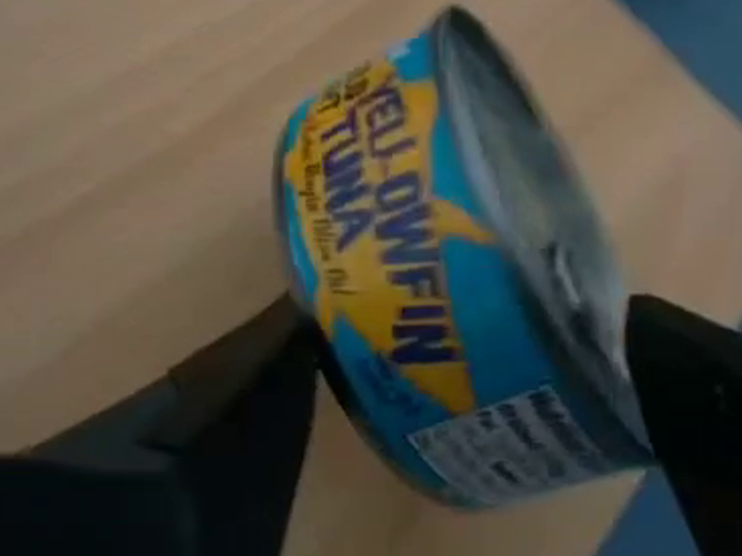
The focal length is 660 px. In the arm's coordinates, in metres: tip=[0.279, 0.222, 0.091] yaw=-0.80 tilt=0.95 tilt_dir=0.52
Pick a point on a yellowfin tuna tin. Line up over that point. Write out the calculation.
Yellowfin tuna tin: pixel (449, 257)
Where the gripper would land: (483, 328)
Offset right in the picture ≈ -0.016 m
Offset up in the picture ≈ -0.004 m
Picture right, in the arm's axes = (cos(yaw), sin(yaw)) = (cos(-0.80), sin(-0.80)) = (0.697, -0.717)
Picture up, in the arm's axes = (-sin(yaw), cos(yaw)) = (0.717, 0.697)
Move = offset right × picture right + offset up × picture up = -0.016 × (0.697, -0.717) + (-0.004) × (0.717, 0.697) = (-0.014, 0.009) m
Goal = tip + move = (0.279, 0.222) + (-0.014, 0.009) = (0.265, 0.231) m
Length of the move = √((-0.014)² + 0.009²) = 0.017 m
Lined up before moving (within 0.02 m)? 0.017 < 0.02, so yes
